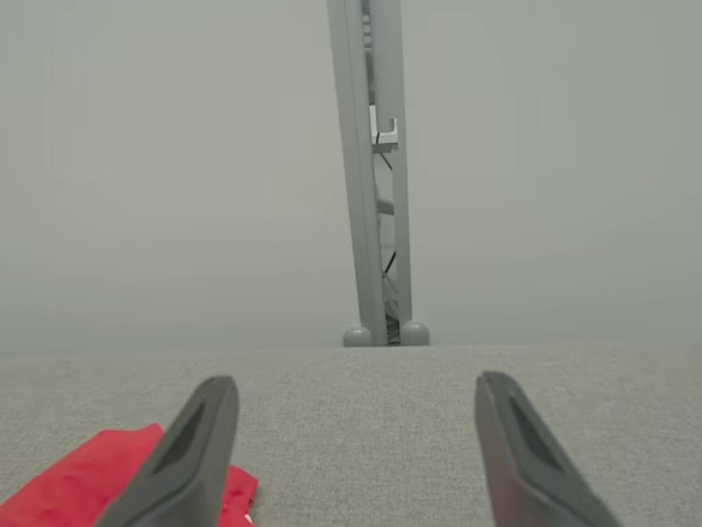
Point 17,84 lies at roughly 0.70m from the camera.
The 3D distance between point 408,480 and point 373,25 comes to 0.50m.
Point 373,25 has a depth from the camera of 0.66m.
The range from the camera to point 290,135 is 0.70m.
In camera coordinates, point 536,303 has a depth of 0.76m.
